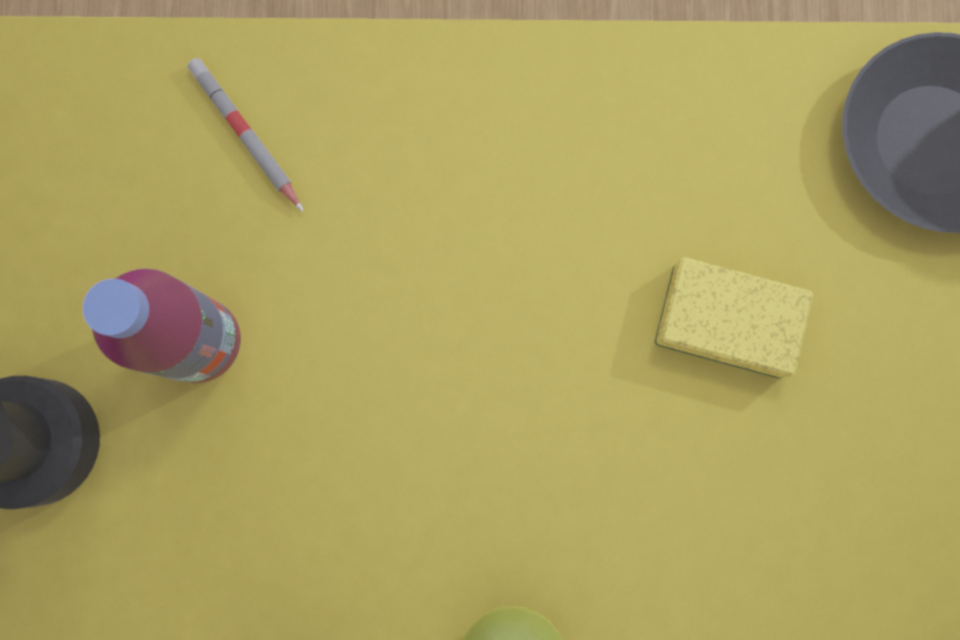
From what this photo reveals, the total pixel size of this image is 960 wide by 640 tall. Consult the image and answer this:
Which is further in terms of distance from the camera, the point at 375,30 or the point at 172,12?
the point at 172,12

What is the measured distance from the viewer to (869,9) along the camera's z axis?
1329 millimetres

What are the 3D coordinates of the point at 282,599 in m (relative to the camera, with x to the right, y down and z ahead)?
(-0.130, 0.184, 0.579)

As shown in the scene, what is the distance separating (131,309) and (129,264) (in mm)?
164

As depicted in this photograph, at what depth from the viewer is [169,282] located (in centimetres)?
50.3

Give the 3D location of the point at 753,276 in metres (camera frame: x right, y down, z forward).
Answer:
(0.182, -0.029, 0.584)

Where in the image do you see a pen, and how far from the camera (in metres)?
(243, 130), 0.615 metres

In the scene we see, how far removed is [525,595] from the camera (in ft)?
1.900

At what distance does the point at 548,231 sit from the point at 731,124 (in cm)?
15.3

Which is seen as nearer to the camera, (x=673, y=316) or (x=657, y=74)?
(x=673, y=316)

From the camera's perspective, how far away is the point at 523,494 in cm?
58.9

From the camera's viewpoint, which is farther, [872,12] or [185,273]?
[872,12]

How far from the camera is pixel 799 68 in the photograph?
63.2 centimetres

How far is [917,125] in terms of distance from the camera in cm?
62.2

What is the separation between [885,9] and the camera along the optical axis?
132.9 cm

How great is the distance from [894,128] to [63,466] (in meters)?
0.605

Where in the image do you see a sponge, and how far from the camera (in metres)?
(734, 318), 0.578 metres

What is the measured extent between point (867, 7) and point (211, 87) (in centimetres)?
109.5

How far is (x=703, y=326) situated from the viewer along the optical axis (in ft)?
1.896
